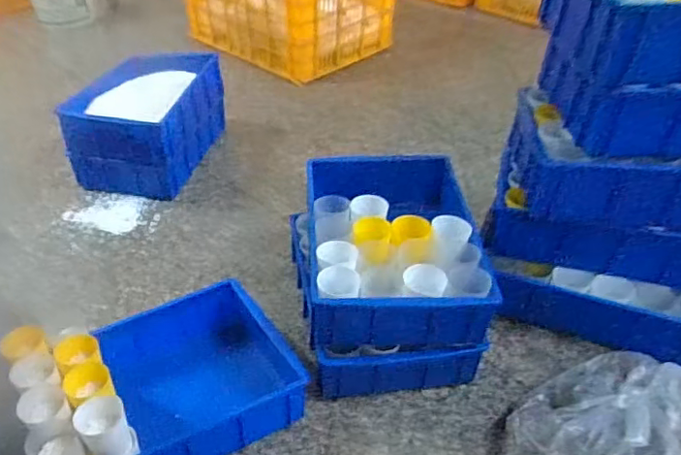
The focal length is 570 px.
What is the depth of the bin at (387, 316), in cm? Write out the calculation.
Edge pixels: (300, 276), (495, 276)
Actual span ≈ 32.9 cm
Span in the image = 495 − 300 = 195 px
Depth = focal length × actual span / span in the image = 570 × 32.9 / 195 = 96.2 cm
